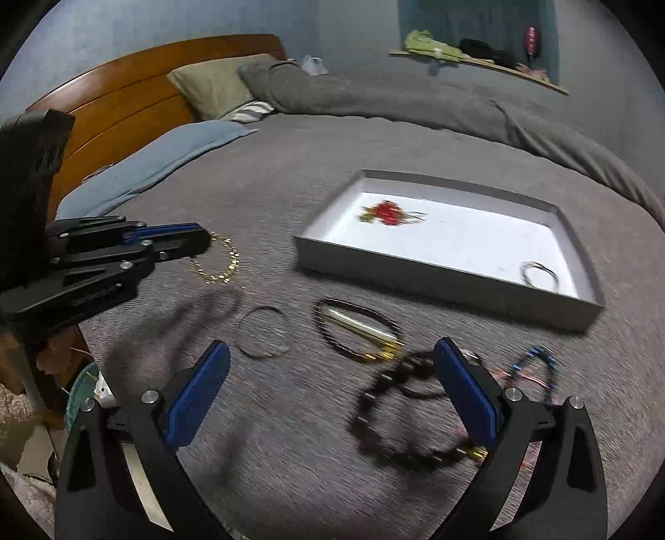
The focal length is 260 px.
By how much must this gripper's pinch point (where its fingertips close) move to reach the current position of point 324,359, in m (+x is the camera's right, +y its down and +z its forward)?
(-0.004, 0.021, 0.037)

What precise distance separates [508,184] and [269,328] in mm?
449

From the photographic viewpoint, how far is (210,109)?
881 millimetres

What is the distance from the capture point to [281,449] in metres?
0.128

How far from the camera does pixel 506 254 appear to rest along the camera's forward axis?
22.5 cm

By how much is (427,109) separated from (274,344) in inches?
31.64

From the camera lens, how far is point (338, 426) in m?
0.136

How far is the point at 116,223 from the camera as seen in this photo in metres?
0.136

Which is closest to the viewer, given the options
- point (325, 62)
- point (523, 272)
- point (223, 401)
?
point (223, 401)

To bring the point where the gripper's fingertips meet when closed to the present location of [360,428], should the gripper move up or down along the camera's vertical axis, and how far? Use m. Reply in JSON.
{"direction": "down", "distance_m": 0.053}

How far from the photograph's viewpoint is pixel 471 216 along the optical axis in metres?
0.283

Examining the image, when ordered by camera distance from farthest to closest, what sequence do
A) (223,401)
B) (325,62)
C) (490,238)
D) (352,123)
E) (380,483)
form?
(325,62) > (352,123) > (490,238) > (223,401) > (380,483)

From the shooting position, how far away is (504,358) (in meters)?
0.144

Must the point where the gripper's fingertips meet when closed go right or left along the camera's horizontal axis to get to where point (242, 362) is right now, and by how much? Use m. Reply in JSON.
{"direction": "left", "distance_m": 0.064}

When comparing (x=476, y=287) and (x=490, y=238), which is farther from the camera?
(x=490, y=238)

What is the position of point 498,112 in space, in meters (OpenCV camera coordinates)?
(0.508, -0.483, 0.528)

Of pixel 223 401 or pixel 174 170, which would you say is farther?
pixel 174 170

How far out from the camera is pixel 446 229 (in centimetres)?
26.8

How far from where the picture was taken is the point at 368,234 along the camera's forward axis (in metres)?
0.275

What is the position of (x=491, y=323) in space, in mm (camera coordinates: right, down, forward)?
(124, 39, 166)

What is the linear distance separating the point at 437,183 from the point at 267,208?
23.6 cm

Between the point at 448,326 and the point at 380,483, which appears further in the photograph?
the point at 448,326

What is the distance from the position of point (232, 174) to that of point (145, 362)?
1.376 ft

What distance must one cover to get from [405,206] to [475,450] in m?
0.284

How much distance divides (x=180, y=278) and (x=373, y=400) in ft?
0.732

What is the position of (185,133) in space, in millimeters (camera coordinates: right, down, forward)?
(-478, -466, 664)

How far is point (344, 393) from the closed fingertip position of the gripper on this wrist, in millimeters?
43
